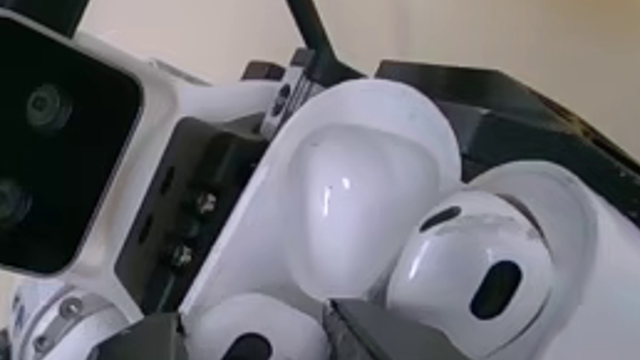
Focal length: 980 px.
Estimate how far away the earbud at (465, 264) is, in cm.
12.1
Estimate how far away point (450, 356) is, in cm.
8.2
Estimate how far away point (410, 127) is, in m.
0.121
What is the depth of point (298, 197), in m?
0.119
